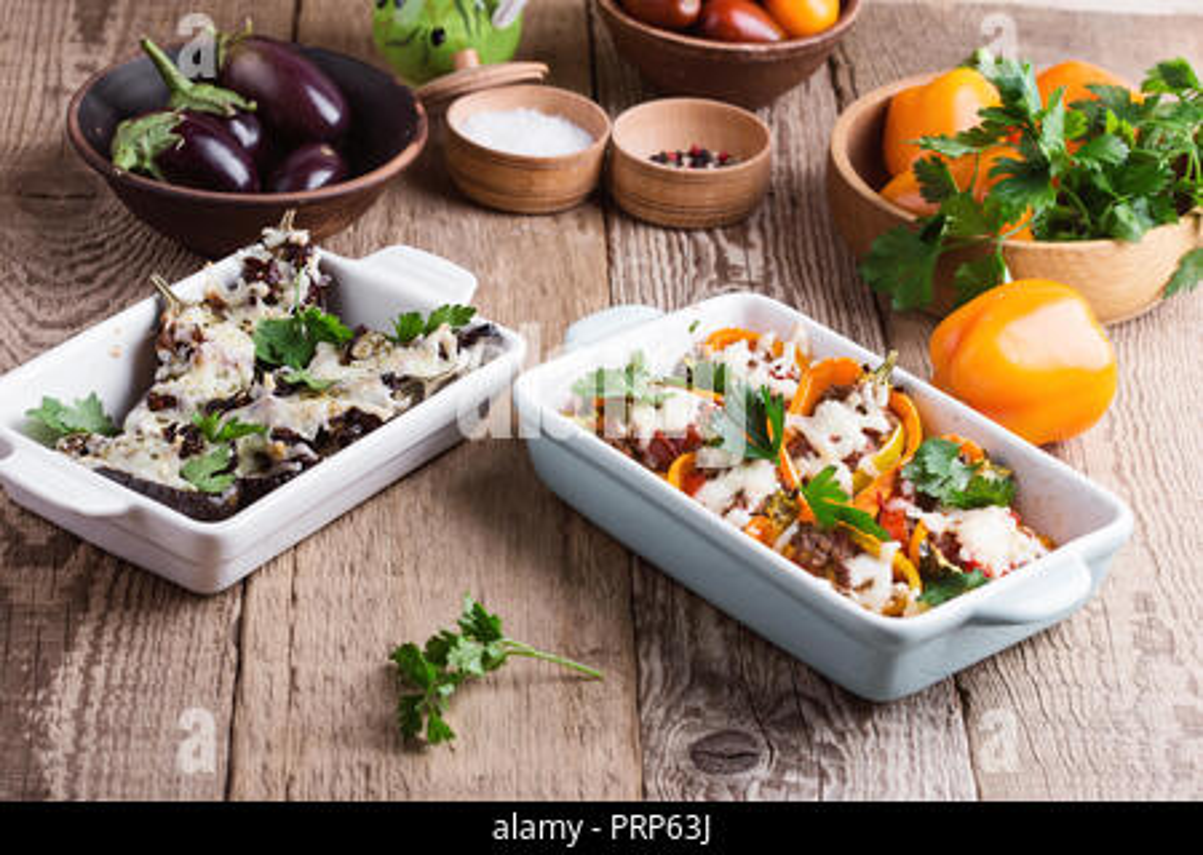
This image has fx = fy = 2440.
Of the brown ceramic bowl at (x=252, y=212) and the parsley sprig on table at (x=458, y=669), which one is farther from the camera? Reply in plain English.
In terms of distance to the camera, between the parsley sprig on table at (x=458, y=669) and the brown ceramic bowl at (x=252, y=212) the larger belongs to the brown ceramic bowl.

For the small wooden bowl of salt at (x=525, y=148) and the baked vegetable dish at (x=816, y=468), which is farther from the camera? Reply in plain English.
Of the small wooden bowl of salt at (x=525, y=148) and the baked vegetable dish at (x=816, y=468), the one sitting further away is the small wooden bowl of salt.

Figure out the length of the brown ceramic bowl at (x=252, y=212). Reply in plain English.
Taking its longest dimension, the brown ceramic bowl at (x=252, y=212) measures about 154 mm.

Jaw opening for the parsley sprig on table at (x=458, y=669)? Reply in plain English.
The span of the parsley sprig on table at (x=458, y=669) from edge to edge is 54 mm.

Does the small wooden bowl of salt at (x=525, y=148) have a width larger than 100 mm? (Y/N)
N

